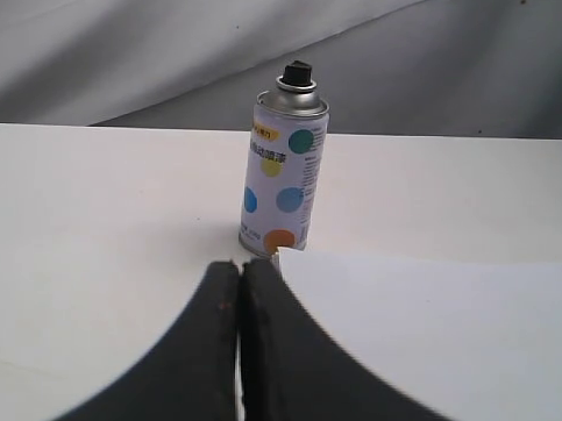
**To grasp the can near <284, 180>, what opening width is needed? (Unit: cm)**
about 5.8cm

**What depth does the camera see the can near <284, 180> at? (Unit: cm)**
about 44.0cm

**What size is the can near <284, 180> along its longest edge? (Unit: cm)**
about 15.6cm

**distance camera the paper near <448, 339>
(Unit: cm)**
about 40.7cm

